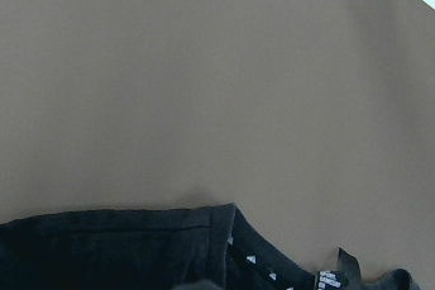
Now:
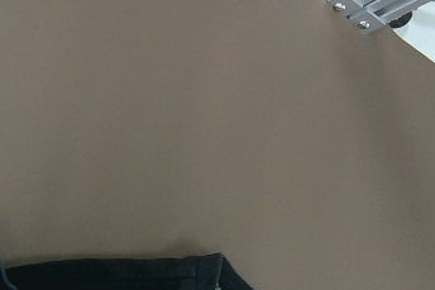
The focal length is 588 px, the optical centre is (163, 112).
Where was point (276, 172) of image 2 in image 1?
[287, 126]
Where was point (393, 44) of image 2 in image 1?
out of view
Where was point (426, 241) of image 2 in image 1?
[432, 194]
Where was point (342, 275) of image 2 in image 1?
[350, 226]
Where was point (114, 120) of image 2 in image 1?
[128, 72]
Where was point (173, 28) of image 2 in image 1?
out of view
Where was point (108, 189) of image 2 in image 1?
[123, 140]
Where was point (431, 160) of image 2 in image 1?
out of view
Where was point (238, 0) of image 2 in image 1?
out of view
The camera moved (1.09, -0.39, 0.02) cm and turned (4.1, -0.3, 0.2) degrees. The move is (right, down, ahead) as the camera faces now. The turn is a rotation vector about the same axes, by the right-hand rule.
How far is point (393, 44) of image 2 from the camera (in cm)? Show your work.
Match in image 1: out of view, so can't triangulate
Depth by eye ~ 57.6 cm
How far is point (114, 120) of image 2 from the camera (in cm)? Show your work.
Match in image 1: (128, 72)
Lens distortion: small
Corrected for the turn = (128, 72) rotated by (-4.1, 0.3, -0.2) degrees = (131, 114)
Disparity in x = 131 - 114 = 17 px
Pixels from centre = 131 - 163 = -32 px
Depth = (focal length * move right - pixels from centre * move ahead) / disparity = (588 * 1.09 - (-32) * 0.02) / 17 = (640.92 - (-0.64)) / 17 = 641.56 / 17 = 37.7 cm
